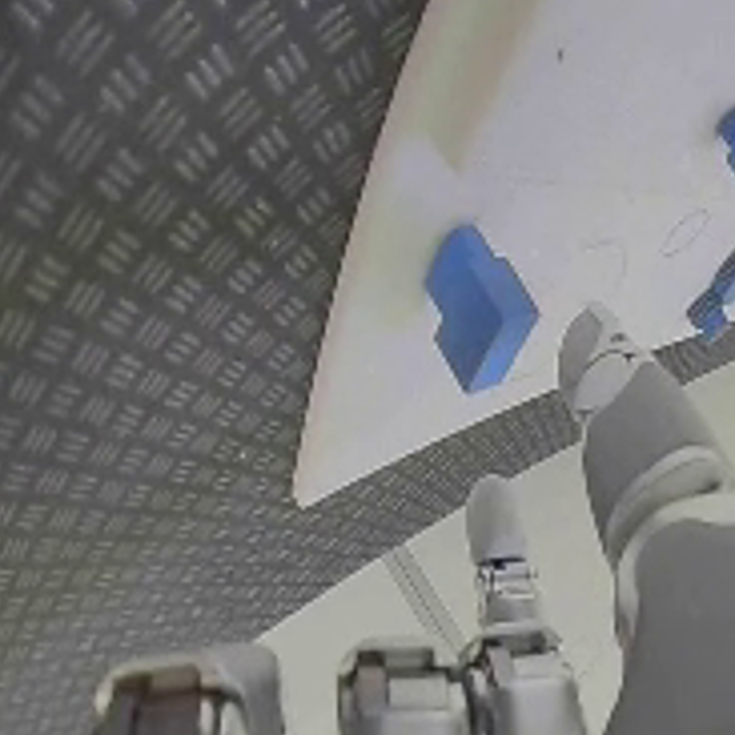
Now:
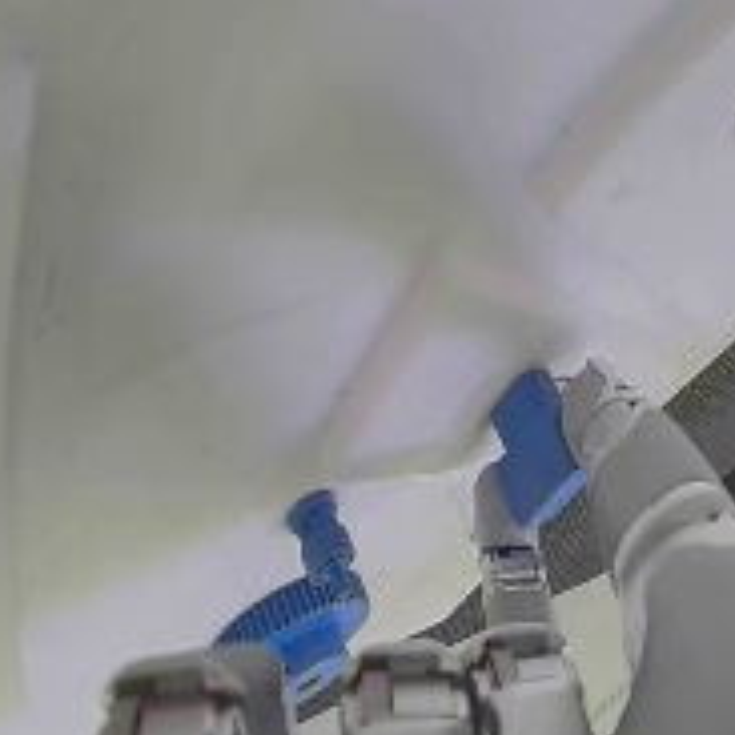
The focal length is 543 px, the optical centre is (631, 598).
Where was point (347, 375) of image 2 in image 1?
out of view
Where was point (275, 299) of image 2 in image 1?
out of view
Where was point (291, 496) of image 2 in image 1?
out of view
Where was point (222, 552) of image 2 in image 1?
out of view
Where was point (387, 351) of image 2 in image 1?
out of view
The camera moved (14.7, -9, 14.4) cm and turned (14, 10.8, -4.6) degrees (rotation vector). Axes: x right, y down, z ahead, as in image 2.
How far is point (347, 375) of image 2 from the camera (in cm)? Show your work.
Same point in image 1: out of view, so can't triangulate
Depth ≈ 9.7 cm
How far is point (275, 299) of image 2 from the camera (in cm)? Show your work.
Same point in image 1: out of view, so can't triangulate
Depth ≈ 7.0 cm
